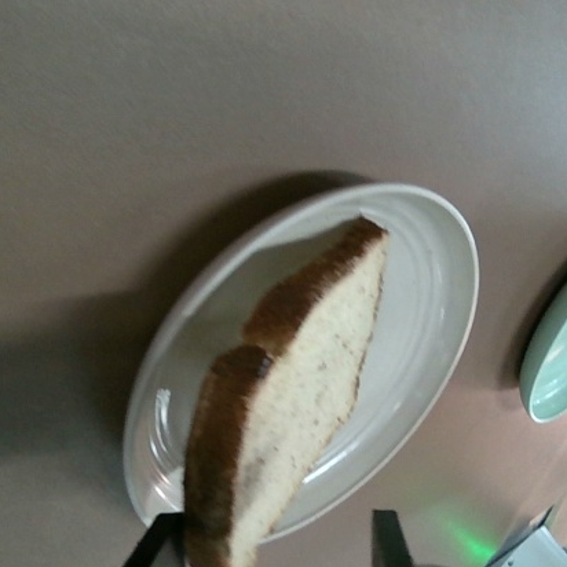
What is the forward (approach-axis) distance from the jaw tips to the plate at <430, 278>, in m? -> 0.124
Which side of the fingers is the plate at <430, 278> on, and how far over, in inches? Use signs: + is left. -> -2.8
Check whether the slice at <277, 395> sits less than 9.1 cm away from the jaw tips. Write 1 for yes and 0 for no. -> 1
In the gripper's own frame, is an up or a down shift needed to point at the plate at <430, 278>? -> up
